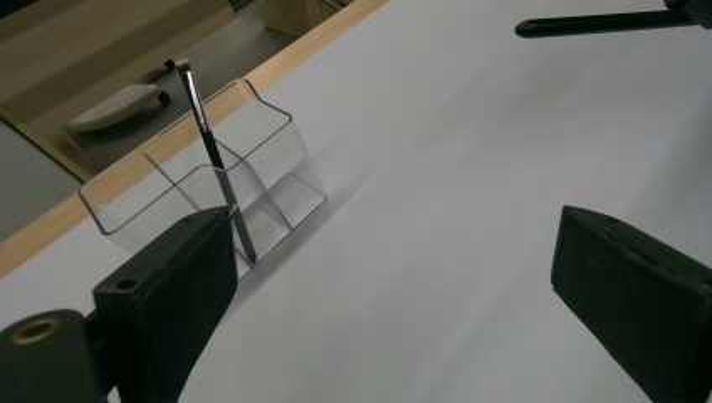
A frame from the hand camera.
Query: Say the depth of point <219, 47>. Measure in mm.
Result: 1971 millimetres
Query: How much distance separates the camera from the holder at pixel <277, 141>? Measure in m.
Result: 0.239 metres
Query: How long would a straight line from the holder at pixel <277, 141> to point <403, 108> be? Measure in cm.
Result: 16.1 centimetres
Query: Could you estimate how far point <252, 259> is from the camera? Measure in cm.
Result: 27.2 centimetres
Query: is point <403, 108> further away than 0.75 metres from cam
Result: no
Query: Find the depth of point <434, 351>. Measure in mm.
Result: 210 millimetres
